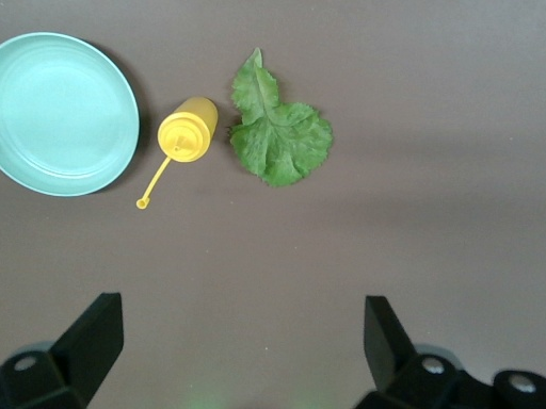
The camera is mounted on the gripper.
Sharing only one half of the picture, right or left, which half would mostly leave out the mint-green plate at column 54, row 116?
right
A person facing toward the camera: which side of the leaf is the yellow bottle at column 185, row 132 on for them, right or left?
right
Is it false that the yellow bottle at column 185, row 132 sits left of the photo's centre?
no
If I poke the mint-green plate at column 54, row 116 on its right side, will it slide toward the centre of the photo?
no
